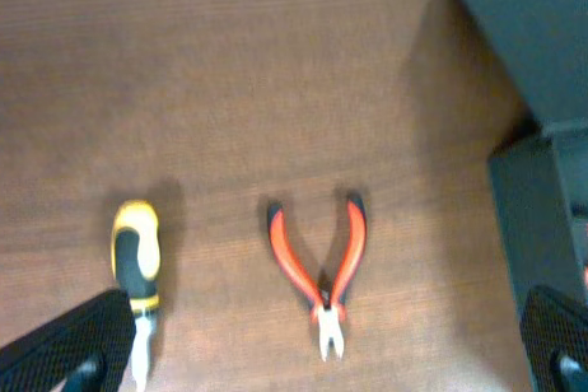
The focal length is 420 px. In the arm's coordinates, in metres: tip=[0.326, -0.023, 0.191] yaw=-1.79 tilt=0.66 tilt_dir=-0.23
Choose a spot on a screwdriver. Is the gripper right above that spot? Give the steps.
Screwdriver: at (135, 246)
Spot straight below the gripper: (324, 268)
Offset right in the image ≈ -0.120 m
Offset up in the image ≈ 0.013 m
Image right, in the arm's axes = (cos(yaw), sin(yaw)) = (cos(-1.79), sin(-1.79)) = (-0.217, -0.976)
Image up, in the arm's axes = (-sin(yaw), cos(yaw)) = (0.976, -0.217)
Move = offset right × image right + offset up × image up = -0.120 × (-0.217, -0.976) + 0.013 × (0.976, -0.217) = (0.039, 0.114) m
Goal = tip + move = (0.326, -0.023) + (0.039, 0.114) = (0.365, 0.091) m
Distance to move = √(0.039² + 0.114²) = 0.120 m
Lined up (within 0.02 m)? 0.120 ≥ 0.02, so no
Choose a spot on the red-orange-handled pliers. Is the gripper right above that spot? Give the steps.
Red-orange-handled pliers: at (327, 311)
Spot straight below the gripper: (324, 268)
Offset right in the image ≈ 0.002 m
Offset up in the image ≈ -0.028 m
Image right, in the arm's axes = (cos(yaw), sin(yaw)) = (cos(-1.79), sin(-1.79)) = (-0.217, -0.976)
Image up, in the arm's axes = (-sin(yaw), cos(yaw)) = (0.976, -0.217)
Move = offset right × image right + offset up × image up = 0.002 × (-0.217, -0.976) + (-0.028) × (0.976, -0.217) = (-0.028, 0.004) m
Goal = tip + move = (0.326, -0.023) + (-0.028, 0.004) = (0.298, -0.019) m
Distance to move = √((-0.028)² + 0.004²) = 0.028 m
Lined up (within 0.02 m)? 0.028 ≥ 0.02, so no
